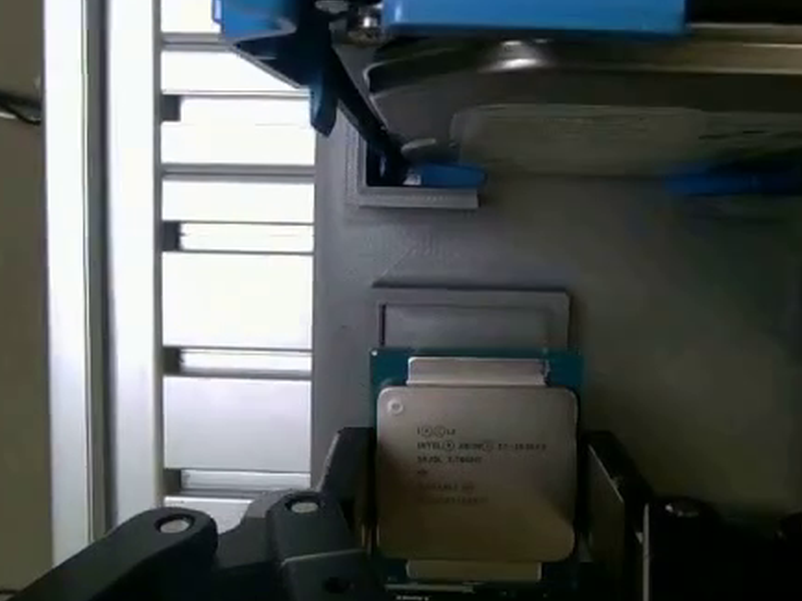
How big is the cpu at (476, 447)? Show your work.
Actual span ≈ 4.2 cm
Opposite edges: (473, 581), (479, 356)
Span in the image = √((479 − 473)² + (581 − 356)²) = 225 px
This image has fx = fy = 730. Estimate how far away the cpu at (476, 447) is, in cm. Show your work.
Depth = focal length × actual span / span in the image = 730 × 4.2 / 225 = 13.6 cm
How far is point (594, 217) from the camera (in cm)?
21.0
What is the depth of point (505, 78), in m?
0.076
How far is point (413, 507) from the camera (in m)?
0.137
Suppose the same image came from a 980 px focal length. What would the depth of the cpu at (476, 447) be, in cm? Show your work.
Depth = focal length × actual span / span in the image = 980 × 4.2 / 225 = 18.3 cm
